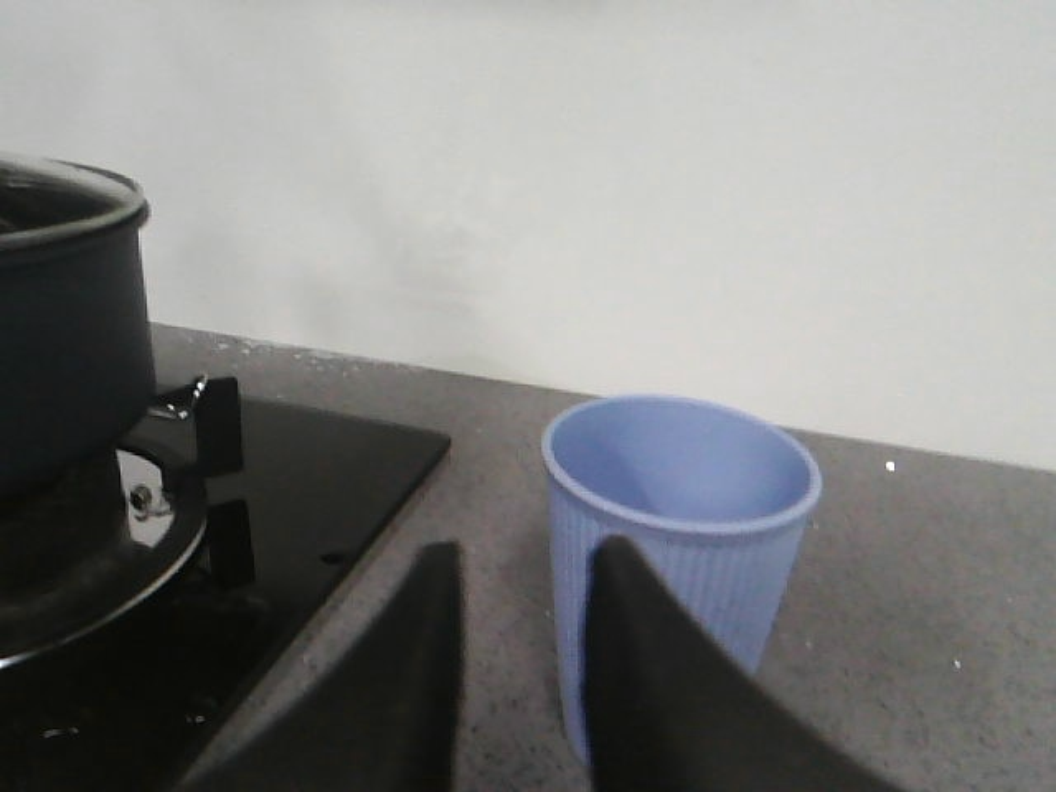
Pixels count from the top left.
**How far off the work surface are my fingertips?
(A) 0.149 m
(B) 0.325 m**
(A)

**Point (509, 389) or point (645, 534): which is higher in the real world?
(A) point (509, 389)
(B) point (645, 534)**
(B)

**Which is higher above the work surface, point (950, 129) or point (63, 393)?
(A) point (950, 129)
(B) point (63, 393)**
(A)

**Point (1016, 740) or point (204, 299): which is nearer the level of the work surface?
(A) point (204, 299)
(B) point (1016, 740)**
(B)

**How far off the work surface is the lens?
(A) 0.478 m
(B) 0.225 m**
(B)

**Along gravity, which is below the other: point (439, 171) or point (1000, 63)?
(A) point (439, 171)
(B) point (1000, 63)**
(A)

